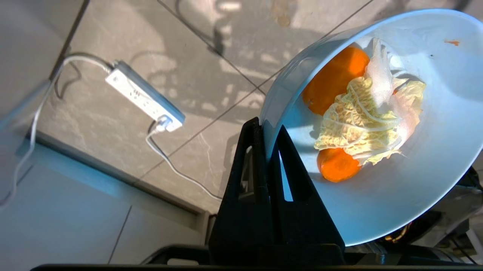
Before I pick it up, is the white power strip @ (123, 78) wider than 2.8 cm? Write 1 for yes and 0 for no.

1

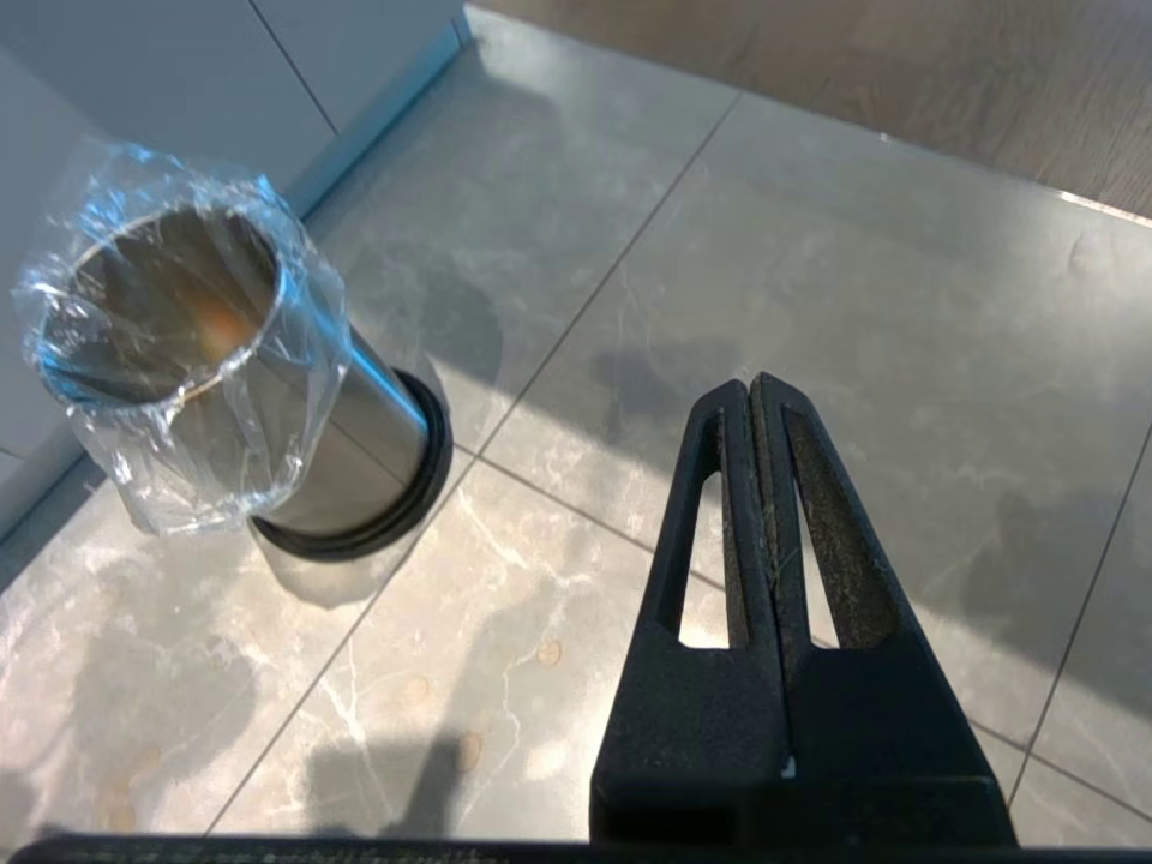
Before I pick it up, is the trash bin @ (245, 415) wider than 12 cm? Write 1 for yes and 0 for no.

1

